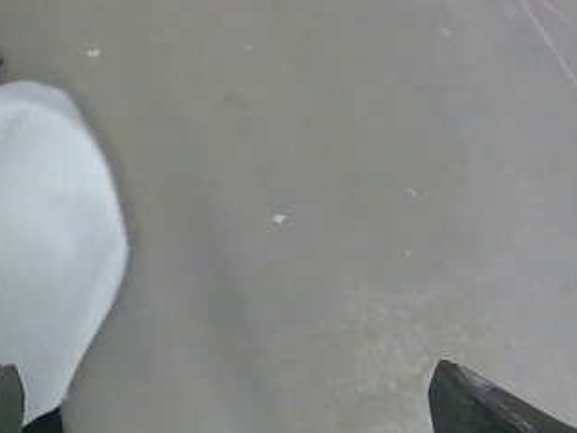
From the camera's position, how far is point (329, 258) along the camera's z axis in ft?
1.035

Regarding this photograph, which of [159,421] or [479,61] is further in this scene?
[479,61]

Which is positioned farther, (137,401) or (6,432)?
(137,401)

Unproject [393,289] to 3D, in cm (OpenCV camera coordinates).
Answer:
(4.6, 3.3, 32.0)

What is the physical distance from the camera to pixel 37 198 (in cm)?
26.0

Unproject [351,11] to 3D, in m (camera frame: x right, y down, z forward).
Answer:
(0.028, -0.093, 0.344)

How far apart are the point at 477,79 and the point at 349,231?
0.324 ft

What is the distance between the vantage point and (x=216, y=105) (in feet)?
1.041

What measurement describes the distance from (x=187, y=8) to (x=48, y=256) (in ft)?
0.427

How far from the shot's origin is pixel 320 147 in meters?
0.325

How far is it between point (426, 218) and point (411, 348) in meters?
0.059

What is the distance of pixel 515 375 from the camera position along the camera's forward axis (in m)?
0.326

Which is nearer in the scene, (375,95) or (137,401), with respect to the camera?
(137,401)

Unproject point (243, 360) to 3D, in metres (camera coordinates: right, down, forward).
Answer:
(-0.019, 0.061, 0.296)

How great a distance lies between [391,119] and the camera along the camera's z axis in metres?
0.337

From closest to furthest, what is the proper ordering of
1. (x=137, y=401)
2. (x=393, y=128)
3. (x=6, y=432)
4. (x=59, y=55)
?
1. (x=6, y=432)
2. (x=137, y=401)
3. (x=59, y=55)
4. (x=393, y=128)

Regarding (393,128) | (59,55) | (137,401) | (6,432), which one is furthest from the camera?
(393,128)

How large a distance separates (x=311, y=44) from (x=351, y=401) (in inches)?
6.30

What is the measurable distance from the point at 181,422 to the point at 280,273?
0.249ft

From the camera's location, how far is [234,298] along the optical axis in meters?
0.301

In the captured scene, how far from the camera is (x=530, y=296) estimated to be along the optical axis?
0.336 metres

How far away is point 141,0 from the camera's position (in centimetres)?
31.9

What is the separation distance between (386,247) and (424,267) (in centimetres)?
2.0
